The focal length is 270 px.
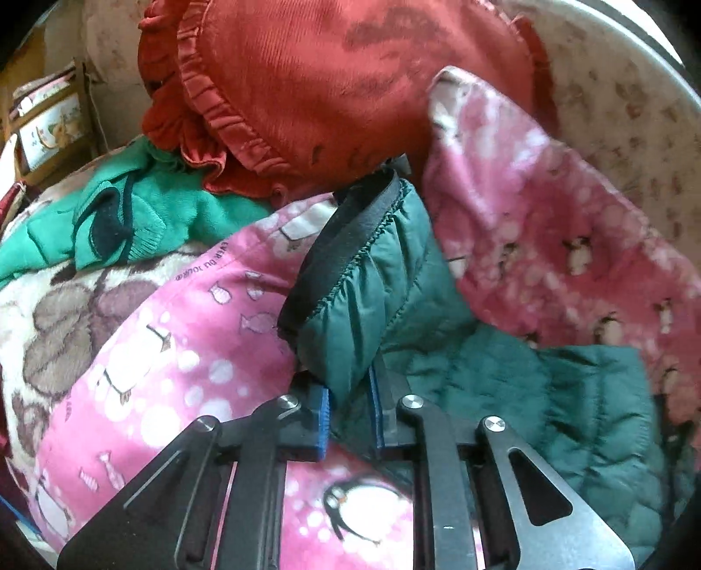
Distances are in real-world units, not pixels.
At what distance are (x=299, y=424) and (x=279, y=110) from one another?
0.151 meters

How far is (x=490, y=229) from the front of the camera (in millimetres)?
160

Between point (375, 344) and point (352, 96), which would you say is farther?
point (352, 96)

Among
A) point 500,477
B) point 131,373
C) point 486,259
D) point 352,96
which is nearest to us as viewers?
point 500,477

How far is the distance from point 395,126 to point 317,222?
0.248 feet

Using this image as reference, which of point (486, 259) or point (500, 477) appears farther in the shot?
point (486, 259)

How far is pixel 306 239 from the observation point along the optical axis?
143mm

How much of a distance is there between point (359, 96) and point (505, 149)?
0.334ft

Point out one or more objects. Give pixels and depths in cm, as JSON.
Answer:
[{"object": "red frilled cushion", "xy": [306, 88], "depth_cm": 12.1}, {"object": "bright green sweater", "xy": [166, 210], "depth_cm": 13.2}]

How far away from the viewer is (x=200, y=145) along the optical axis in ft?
0.424

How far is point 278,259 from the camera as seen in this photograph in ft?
0.462

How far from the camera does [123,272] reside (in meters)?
0.124

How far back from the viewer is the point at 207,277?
128mm

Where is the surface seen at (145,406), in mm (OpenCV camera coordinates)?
(-92, 55, 89)

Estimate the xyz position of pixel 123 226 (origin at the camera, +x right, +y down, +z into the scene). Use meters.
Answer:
(-0.134, -0.037, 0.118)

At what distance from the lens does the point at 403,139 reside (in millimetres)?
144

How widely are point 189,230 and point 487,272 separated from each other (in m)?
0.226

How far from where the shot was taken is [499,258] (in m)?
0.201
